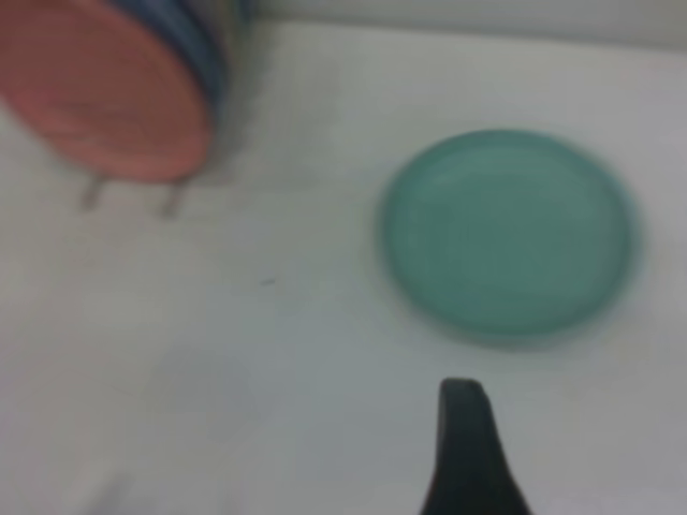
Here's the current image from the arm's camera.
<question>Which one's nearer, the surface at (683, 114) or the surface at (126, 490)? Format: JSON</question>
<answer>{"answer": "surface at (126, 490)"}</answer>
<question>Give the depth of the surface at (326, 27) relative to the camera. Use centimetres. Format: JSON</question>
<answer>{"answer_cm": 70.9}</answer>
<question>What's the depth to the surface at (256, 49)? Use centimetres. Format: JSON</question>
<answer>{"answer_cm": 70.8}</answer>
